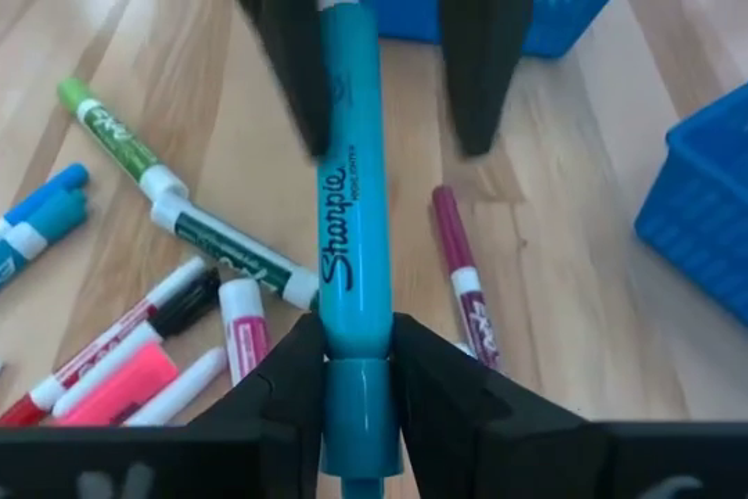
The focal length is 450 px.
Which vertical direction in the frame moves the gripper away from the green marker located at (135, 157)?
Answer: down
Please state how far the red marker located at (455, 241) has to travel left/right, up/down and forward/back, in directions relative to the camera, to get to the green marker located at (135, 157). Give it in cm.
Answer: 15.8 left; 4.5 up; 2.5 forward
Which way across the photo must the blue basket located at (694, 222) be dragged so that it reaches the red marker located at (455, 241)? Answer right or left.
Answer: left
